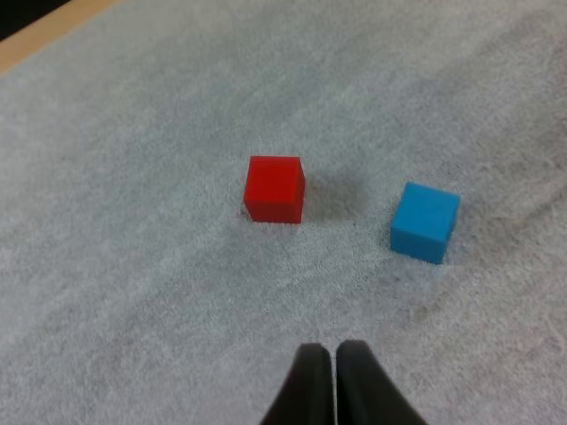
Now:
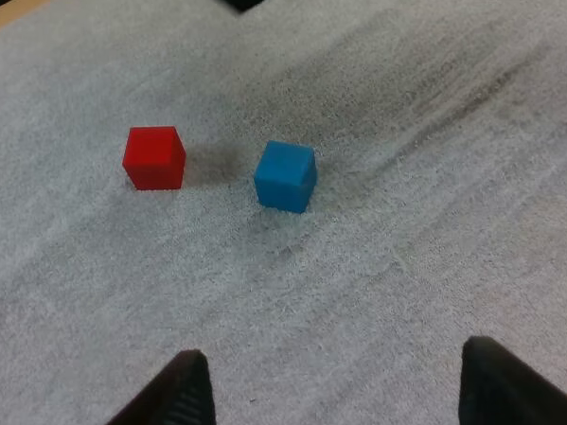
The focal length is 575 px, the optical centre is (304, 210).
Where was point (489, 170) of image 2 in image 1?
out of view
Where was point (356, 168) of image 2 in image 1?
[502, 213]
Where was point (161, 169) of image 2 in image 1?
[285, 207]
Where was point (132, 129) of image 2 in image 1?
[252, 157]
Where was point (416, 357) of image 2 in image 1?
out of view
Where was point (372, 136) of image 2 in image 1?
[520, 173]
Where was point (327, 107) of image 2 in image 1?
[467, 132]
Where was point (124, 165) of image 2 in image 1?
[245, 198]
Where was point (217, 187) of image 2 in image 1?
[341, 224]
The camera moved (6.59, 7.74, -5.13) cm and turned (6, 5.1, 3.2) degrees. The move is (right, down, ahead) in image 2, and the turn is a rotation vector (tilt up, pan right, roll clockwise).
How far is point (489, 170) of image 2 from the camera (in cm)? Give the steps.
In image 1: out of view, so can't triangulate
Depth by eye ≈ 48.6 cm
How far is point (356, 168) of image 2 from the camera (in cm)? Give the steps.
In image 1: (502, 213)
Lens distortion: small
Corrected for the turn = (502, 213) rotated by (-6, -5.1, -3.2) degrees = (449, 263)
Disparity in y = 263 - 168 = 95 px
Pixels from centre = 263 - 210 = 53 px
Depth = (focal length * move down - pixels from centre * move ahead) / disparity = (575 * 7.74 - 53 * (-5.13)) / 95 = (4450.5 - (-271.89)) / 95 = 4722.39 / 95 = 49.7 cm
